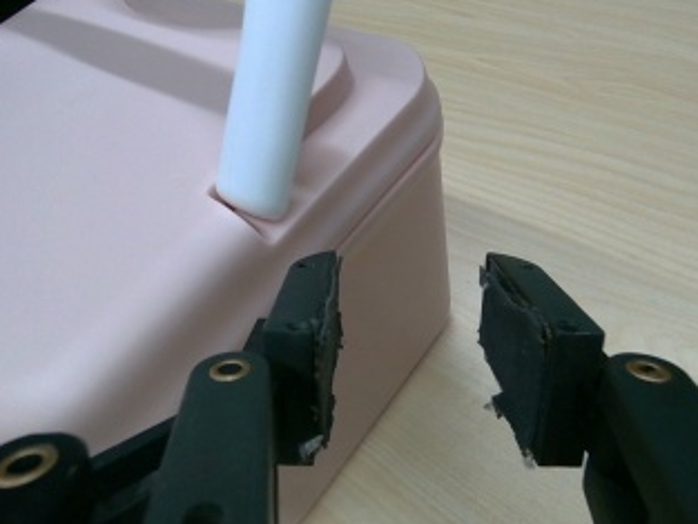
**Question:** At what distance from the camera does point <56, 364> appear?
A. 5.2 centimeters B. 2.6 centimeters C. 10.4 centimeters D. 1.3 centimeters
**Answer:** C

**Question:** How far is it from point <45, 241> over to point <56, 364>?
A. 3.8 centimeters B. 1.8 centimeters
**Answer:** A

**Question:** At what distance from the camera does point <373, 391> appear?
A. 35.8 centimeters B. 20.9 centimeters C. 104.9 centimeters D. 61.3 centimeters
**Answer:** B

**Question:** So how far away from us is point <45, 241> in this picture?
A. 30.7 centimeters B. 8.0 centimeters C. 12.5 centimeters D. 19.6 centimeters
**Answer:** C

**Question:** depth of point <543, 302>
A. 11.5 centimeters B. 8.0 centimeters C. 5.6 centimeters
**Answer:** B

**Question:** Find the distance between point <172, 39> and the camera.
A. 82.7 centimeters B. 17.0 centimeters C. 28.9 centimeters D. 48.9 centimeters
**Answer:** B

